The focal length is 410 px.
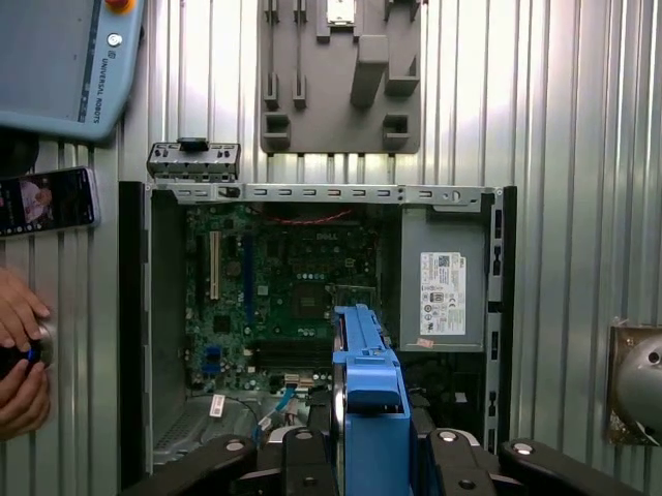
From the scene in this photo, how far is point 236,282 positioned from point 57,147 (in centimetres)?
30.2

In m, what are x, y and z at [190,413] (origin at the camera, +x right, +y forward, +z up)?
(-0.172, 0.499, -0.197)

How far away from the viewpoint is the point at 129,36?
498mm

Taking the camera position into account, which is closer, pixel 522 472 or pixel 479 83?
pixel 522 472

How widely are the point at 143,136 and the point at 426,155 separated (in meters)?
0.376

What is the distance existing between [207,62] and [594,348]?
64.1 centimetres

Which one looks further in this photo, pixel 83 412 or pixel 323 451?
pixel 83 412

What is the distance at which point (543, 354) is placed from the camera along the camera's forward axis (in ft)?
1.784

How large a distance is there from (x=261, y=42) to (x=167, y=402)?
0.455 metres

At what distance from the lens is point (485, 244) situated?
0.380 metres

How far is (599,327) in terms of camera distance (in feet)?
1.779

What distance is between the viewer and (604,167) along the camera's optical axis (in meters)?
0.537

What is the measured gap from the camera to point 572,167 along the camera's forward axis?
0.538 m

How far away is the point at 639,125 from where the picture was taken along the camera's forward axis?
53.6 centimetres

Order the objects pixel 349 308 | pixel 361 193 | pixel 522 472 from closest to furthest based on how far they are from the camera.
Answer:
1. pixel 522 472
2. pixel 349 308
3. pixel 361 193

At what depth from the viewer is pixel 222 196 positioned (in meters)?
0.367

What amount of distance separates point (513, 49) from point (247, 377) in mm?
554

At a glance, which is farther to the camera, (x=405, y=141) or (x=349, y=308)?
(x=405, y=141)

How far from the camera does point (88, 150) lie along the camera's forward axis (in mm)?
540

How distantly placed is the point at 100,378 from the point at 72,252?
0.174 m

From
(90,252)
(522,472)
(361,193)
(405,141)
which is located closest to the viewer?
(522,472)

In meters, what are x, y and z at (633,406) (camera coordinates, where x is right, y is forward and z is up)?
(0.384, 0.514, -0.195)

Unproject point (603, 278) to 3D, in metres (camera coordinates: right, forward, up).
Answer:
(0.364, 0.541, -0.034)
